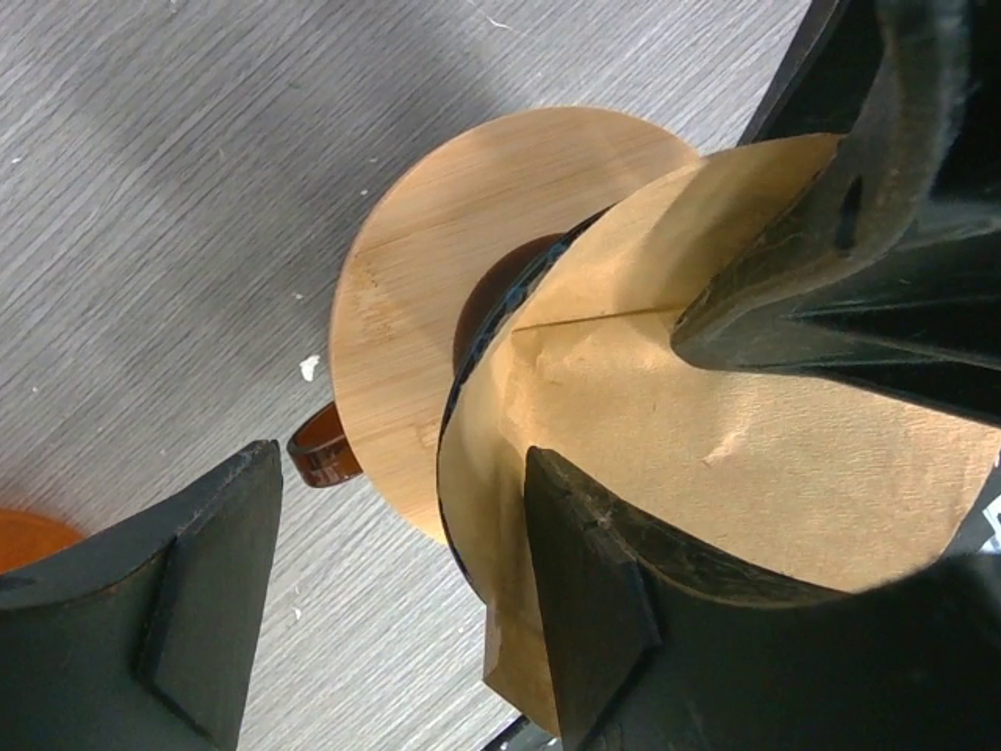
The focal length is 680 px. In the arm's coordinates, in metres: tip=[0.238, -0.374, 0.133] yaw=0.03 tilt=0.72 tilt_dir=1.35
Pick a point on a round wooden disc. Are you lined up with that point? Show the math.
Round wooden disc: at (546, 165)
Spot straight below the gripper: (399, 460)
Gap right in the image ≈ 0.040 m
Gap up in the image ≈ 0.066 m
Image right, in the arm's axes = (cos(yaw), sin(yaw)) = (cos(0.03), sin(0.03)) = (1.000, 0.030)
Image up, in the arm's axes = (-sin(yaw), cos(yaw)) = (-0.030, 1.000)
Move = gap right × image right + gap up × image up = 0.040 × (1.000, 0.030) + 0.066 × (-0.030, 1.000) = (0.038, 0.067) m
Goal = tip + move = (0.238, -0.374) + (0.038, 0.067) = (0.276, -0.307) m
Length of the move = √(0.038² + 0.067²) = 0.077 m
Lined up (within 0.02 m)? 0.077 ≥ 0.02, so no
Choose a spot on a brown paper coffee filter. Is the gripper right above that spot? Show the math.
Brown paper coffee filter: at (818, 476)
Spot straight below the gripper: (399, 460)
Gap right in the image ≈ 0.076 m
Gap up in the image ≈ 0.002 m
Image right, in the arm's axes = (cos(yaw), sin(yaw)) = (cos(0.03), sin(0.03)) = (1.000, 0.030)
Image up, in the arm's axes = (-sin(yaw), cos(yaw)) = (-0.030, 1.000)
Move = gap right × image right + gap up × image up = 0.076 × (1.000, 0.030) + 0.002 × (-0.030, 1.000) = (0.076, 0.004) m
Goal = tip + move = (0.238, -0.374) + (0.076, 0.004) = (0.314, -0.370) m
Length of the move = √(0.076² + 0.004²) = 0.076 m
Lined up (within 0.02 m)? 0.076 ≥ 0.02, so no
